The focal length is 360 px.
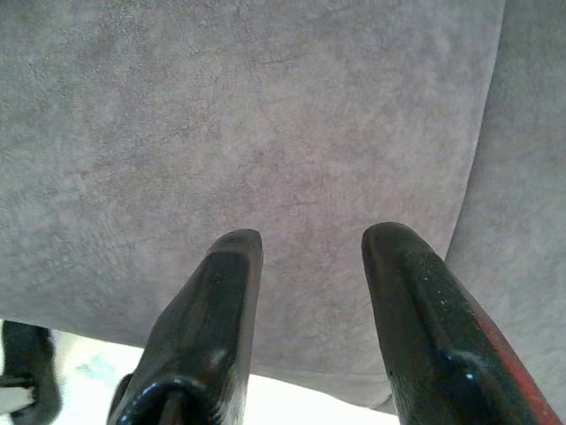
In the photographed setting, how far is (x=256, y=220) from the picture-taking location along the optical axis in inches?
8.80

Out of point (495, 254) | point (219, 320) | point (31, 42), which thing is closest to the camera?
point (219, 320)

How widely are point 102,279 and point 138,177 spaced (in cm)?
7.1

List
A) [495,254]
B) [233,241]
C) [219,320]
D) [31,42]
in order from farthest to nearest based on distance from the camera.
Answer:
[495,254], [31,42], [233,241], [219,320]

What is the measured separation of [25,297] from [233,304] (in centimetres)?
24.2

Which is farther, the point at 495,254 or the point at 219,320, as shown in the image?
the point at 495,254

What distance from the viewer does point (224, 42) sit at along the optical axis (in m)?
0.220

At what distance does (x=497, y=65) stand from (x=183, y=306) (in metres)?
0.303

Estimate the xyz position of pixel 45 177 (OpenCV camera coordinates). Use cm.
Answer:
(-14.0, -1.6, 21.1)

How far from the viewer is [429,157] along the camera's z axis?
0.804 feet

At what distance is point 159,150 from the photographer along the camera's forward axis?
21.3 centimetres

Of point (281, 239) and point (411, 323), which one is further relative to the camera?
point (281, 239)

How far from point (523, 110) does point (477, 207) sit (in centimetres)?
8.2

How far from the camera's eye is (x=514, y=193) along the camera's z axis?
25.7 centimetres

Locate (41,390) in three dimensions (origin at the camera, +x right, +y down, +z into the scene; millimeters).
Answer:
(-411, 318, 605)

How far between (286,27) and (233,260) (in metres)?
0.197

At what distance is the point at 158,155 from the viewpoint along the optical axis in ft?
0.700

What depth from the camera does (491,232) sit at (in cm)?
25.7

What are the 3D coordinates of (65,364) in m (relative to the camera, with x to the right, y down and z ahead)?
(-0.376, 0.278, 0.615)

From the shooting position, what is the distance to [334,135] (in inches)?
8.95

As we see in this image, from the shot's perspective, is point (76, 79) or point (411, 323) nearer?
point (411, 323)

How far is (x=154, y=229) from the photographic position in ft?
0.717
